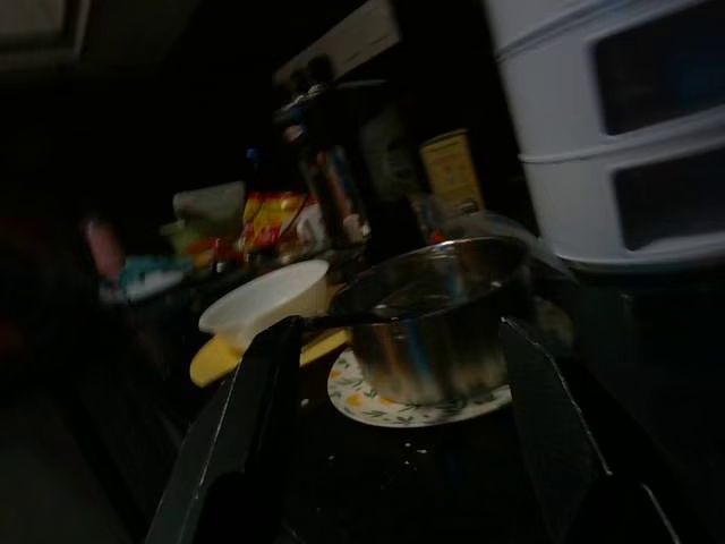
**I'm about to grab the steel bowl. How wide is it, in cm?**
12.9

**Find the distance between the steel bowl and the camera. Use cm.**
40.0

